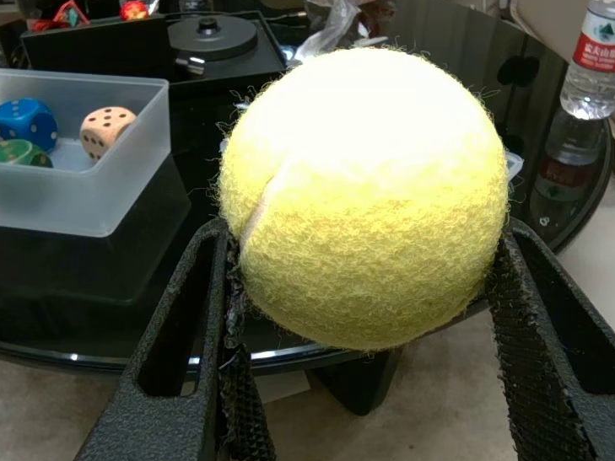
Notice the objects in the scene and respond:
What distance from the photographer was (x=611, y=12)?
561 mm

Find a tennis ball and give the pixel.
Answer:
(364, 195)

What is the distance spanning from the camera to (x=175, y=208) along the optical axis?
0.526 m

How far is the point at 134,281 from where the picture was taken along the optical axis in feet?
1.485

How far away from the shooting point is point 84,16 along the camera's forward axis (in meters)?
0.687

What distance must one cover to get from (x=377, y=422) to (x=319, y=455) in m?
0.098

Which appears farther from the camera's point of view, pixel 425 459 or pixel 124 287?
pixel 425 459

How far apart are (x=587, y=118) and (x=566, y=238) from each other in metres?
0.223

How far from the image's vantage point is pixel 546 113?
67.2 cm

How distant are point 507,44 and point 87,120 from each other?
23.88 inches

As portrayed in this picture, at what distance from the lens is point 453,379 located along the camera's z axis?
2.745 ft

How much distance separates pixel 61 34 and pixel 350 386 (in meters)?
0.570

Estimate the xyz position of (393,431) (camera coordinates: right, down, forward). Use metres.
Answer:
(0.122, 0.286, 0.776)

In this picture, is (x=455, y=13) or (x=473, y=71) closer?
(x=473, y=71)

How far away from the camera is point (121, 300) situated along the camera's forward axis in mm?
435

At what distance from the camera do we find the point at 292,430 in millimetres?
783

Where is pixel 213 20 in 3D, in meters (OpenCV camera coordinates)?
(-0.135, -0.304, 0.801)

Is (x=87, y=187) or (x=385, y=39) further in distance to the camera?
(x=385, y=39)
